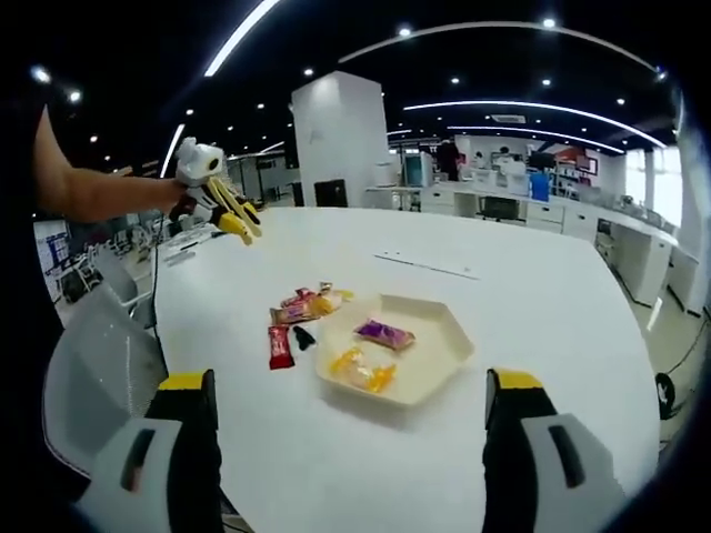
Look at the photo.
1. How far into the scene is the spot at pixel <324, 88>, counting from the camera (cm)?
255.8
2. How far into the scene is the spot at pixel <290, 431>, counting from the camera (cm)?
20.7
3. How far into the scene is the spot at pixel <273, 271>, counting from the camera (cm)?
63.4
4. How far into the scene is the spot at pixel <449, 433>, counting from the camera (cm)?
18.4
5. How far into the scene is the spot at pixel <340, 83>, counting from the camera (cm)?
244.0
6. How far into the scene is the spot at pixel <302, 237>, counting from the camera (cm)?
93.6
